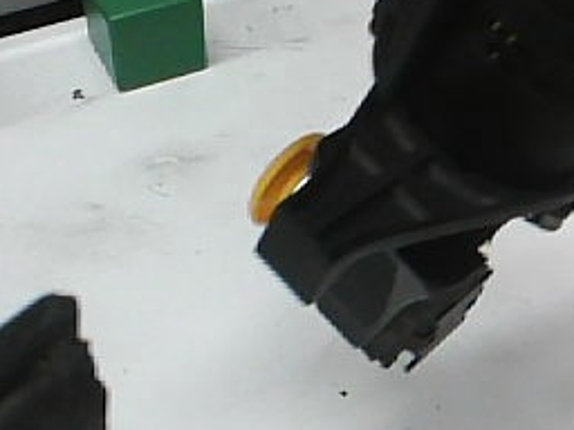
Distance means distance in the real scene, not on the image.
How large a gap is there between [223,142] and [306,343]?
0.415ft

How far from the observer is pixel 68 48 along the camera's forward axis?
1.947ft

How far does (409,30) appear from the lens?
0.27 m

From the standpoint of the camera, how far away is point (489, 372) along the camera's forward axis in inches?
17.94

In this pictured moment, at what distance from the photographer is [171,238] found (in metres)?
0.51

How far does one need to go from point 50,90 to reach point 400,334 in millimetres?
297

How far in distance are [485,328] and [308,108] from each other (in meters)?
0.16

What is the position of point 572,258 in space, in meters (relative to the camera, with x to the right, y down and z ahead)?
(0.130, 0.020, 0.495)

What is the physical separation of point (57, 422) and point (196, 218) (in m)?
0.41

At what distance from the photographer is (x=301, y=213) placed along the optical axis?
0.908ft

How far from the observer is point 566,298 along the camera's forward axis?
1.575ft

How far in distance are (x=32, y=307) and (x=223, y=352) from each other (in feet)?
1.18

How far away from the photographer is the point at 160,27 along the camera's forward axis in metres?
0.55

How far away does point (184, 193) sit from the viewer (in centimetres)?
52.5

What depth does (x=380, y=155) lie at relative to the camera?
269mm

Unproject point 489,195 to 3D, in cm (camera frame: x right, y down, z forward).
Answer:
(5.1, -0.5, 27.4)

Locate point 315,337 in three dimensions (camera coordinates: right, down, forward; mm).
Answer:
(12, 51, 469)

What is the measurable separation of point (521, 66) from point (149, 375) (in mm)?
254
